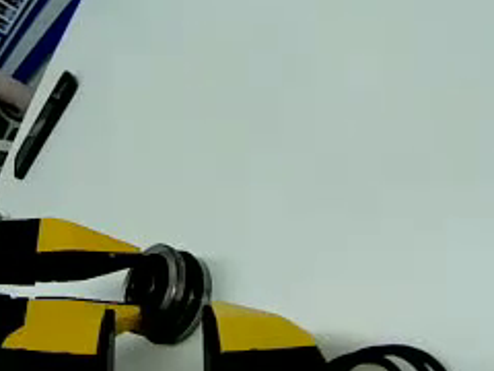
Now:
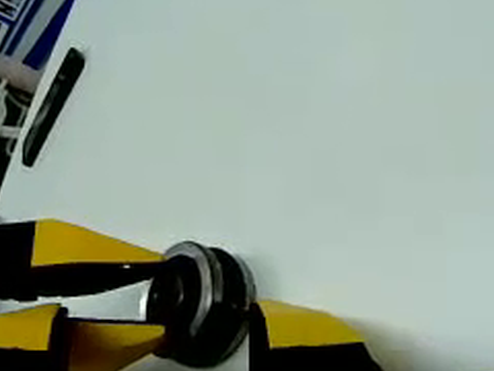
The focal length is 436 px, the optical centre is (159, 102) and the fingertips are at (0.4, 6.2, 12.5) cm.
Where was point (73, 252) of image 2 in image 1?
[71, 243]
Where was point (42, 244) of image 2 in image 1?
[45, 236]
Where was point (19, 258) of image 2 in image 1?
[26, 247]
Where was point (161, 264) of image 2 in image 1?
[140, 257]
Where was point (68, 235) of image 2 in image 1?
[68, 231]
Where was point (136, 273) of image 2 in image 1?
[119, 262]
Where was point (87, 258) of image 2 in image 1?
[82, 247]
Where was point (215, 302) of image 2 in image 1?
[179, 292]
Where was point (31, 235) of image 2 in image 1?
[37, 230]
